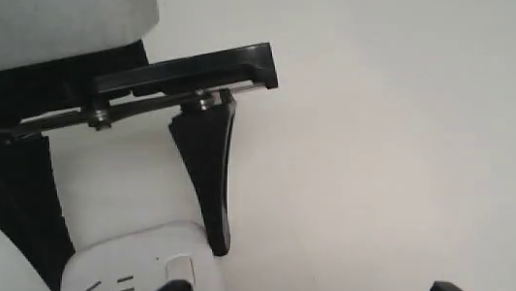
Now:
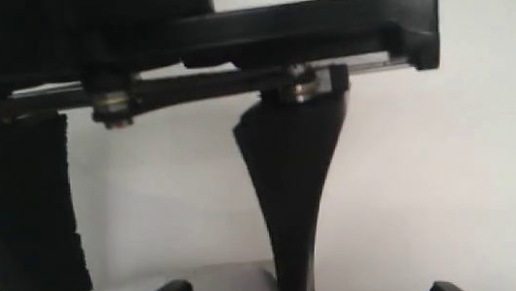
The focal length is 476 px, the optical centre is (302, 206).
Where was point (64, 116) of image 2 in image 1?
[47, 137]
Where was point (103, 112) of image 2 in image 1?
[95, 121]
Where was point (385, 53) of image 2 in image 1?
[250, 81]
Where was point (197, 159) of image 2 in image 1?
[136, 167]
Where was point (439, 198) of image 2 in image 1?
[308, 173]
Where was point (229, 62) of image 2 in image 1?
[160, 91]
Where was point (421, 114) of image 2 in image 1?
[293, 121]
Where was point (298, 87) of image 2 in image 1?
[201, 101]
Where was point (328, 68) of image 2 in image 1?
[218, 91]
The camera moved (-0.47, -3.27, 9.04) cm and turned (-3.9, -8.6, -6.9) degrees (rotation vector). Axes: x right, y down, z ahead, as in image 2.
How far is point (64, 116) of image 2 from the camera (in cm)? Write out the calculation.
In image 1: (47, 137)
Lens distortion: small
Corrected for the turn = (47, 137) rotated by (3.9, 8.6, 6.9) degrees = (141, 84)
Parallax in x = 141 - 64 = 77 px
Pixels from centre = 141 - 302 = -161 px
Depth = (focal length * move right - pixels from centre * move ahead) / parallax = (476 * (-0.47) - (-161) * 9.04) / 77 = (-223.72 - (-1455.44)) / 77 = 1231.72 / 77 = 16.0 cm
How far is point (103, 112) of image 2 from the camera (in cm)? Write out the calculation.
In image 1: (95, 121)
Lens distortion: small
Corrected for the turn = (95, 121) rotated by (3.9, 8.6, 6.9) degrees = (186, 73)
Parallax in x = 186 - 103 = 83 px
Pixels from centre = 186 - 302 = -116 px
Depth = (focal length * move right - pixels from centre * move ahead) / parallax = (476 * (-0.47) - (-116) * 9.04) / 83 = (-223.72 - (-1048.64)) / 83 = 824.92 / 83 = 9.9 cm
